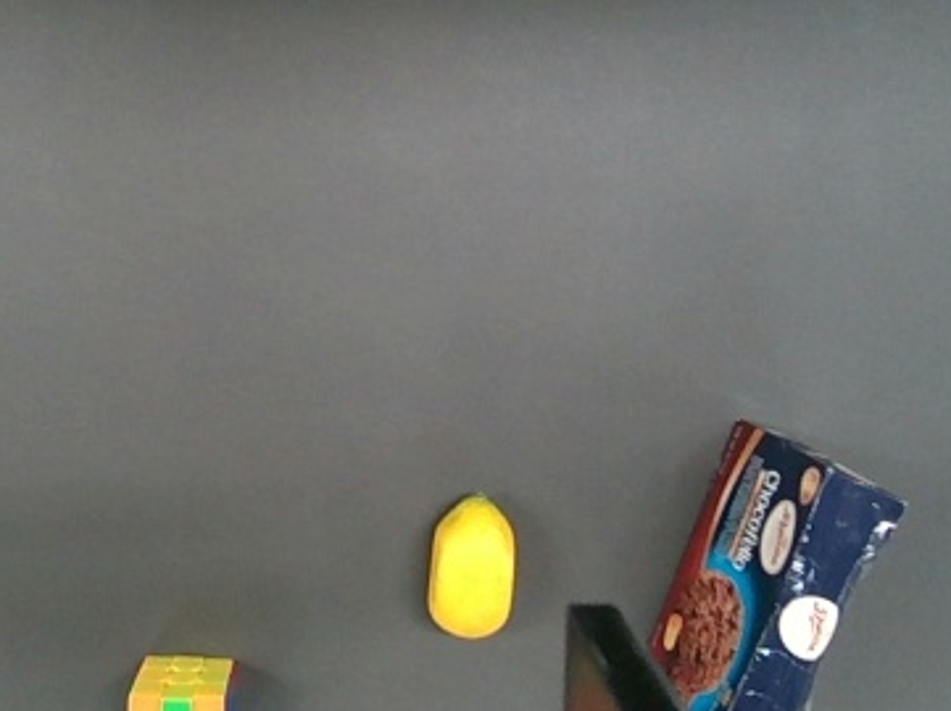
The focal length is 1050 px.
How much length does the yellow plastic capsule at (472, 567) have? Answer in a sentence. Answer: That's around 78 millimeters.
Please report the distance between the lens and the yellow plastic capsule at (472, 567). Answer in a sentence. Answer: It's roughly 569 millimeters from the lens.
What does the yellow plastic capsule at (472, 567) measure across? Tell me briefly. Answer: The yellow plastic capsule at (472, 567): about 46 millimeters.
